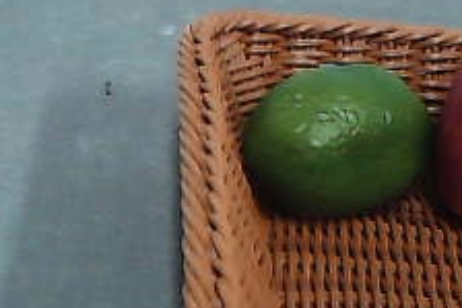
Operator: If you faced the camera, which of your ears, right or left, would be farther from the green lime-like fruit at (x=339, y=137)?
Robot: right
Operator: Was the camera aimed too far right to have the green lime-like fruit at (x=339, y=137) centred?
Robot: no
